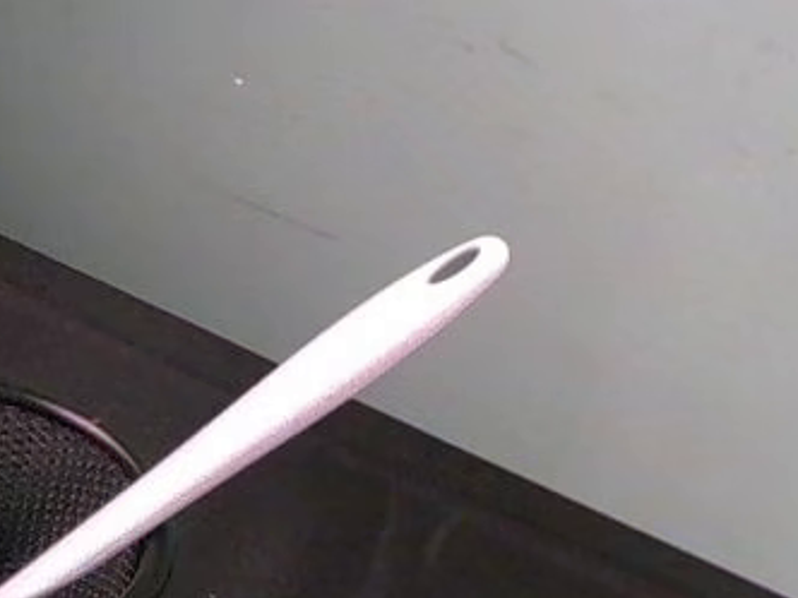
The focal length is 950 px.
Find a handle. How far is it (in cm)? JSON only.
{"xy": [419, 303], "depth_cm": 17.7}
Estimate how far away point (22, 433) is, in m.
0.216
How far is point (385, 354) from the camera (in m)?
0.177
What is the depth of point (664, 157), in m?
0.661
